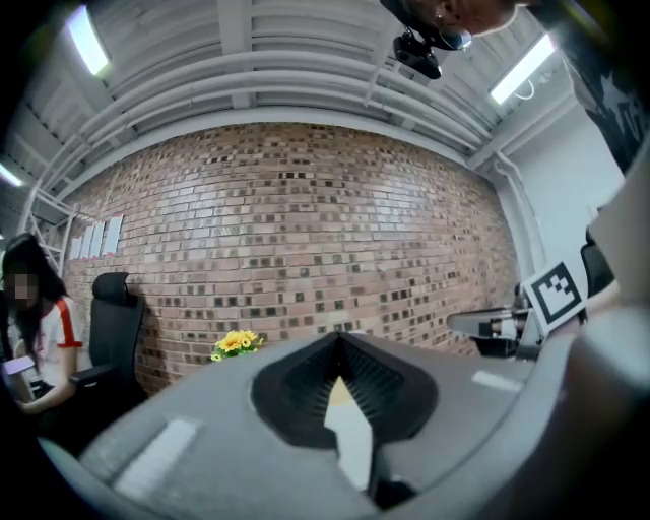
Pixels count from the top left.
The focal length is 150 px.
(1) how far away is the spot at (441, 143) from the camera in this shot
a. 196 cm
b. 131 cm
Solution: b.
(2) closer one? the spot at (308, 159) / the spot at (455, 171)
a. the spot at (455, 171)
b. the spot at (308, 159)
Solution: b.
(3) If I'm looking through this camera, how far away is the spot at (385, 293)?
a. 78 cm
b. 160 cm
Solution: a.
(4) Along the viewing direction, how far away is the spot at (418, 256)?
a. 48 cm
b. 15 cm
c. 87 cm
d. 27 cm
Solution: c.
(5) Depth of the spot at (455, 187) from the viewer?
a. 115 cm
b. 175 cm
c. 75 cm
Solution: a.
